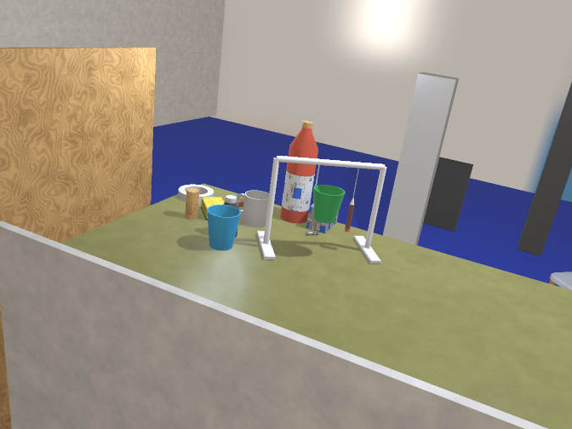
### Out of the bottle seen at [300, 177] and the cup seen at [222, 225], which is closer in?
The cup.

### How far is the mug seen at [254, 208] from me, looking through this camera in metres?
About 1.50 metres.

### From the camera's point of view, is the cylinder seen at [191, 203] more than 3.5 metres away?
No.

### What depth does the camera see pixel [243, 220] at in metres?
About 1.54 metres.

